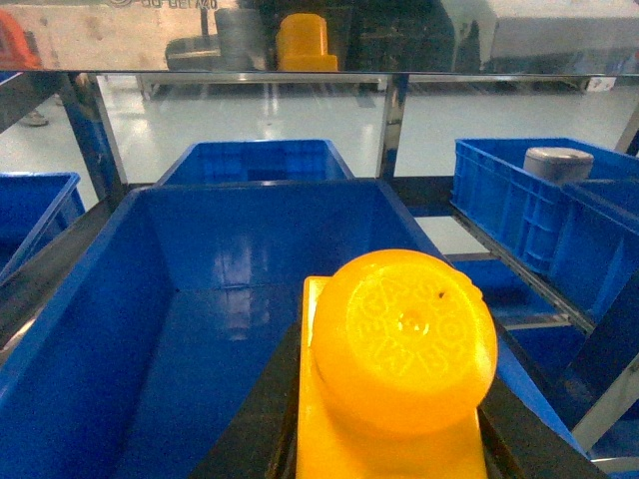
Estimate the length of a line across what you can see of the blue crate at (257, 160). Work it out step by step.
True size: about 33.0 cm
Edges: (173, 164), (342, 158)
Apparent size = sqrt((342 - 173)^2 + (164 - 158)^2) = 169 px
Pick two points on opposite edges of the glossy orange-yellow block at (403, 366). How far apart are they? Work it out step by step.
True size: about 3.4 cm
Edges: (301, 363), (494, 369)
Apparent size = sqrt((494 - 301)^2 + (369 - 363)^2) = 193 px
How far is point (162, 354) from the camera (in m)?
0.515
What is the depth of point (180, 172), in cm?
77.3
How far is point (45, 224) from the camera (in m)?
0.892
